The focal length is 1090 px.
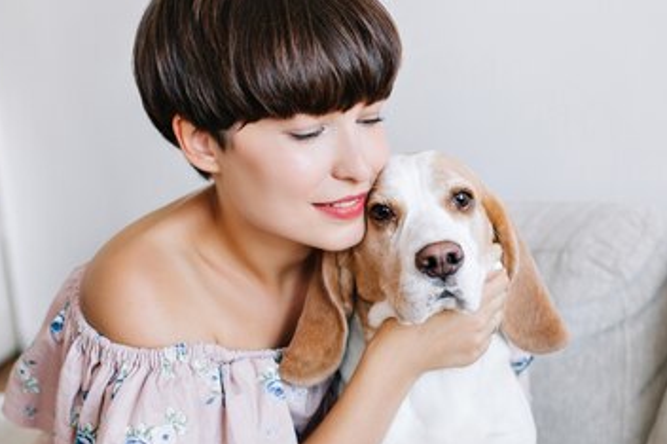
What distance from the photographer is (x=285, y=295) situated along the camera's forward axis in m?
1.45

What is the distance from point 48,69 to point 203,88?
2.36 metres

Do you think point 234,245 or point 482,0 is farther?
point 482,0

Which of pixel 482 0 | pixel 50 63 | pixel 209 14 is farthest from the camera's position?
pixel 50 63

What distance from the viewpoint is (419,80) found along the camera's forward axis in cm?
227

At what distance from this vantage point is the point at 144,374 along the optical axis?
1.31 metres

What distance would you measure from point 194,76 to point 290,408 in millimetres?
438

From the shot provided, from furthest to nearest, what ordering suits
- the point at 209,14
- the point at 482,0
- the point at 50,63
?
the point at 50,63, the point at 482,0, the point at 209,14

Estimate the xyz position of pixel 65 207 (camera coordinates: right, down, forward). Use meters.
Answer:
(-0.85, -0.04, 3.58)

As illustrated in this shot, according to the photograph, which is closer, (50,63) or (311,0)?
(311,0)

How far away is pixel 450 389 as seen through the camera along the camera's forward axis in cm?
136

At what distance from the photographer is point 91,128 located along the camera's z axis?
10.9 ft

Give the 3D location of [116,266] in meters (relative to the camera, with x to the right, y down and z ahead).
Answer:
(-0.27, 0.06, 1.37)

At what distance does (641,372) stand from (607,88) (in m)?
0.57

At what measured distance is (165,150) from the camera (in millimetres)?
3065

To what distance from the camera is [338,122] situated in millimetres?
1264

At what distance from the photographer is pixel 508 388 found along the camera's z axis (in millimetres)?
1388

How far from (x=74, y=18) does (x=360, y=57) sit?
2.19 metres

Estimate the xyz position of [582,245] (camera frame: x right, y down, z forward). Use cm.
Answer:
(39, 4, 171)

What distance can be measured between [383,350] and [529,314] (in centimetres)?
20

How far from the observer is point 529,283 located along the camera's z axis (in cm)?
137

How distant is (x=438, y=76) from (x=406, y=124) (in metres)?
0.14

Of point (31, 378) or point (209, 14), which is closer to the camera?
point (209, 14)
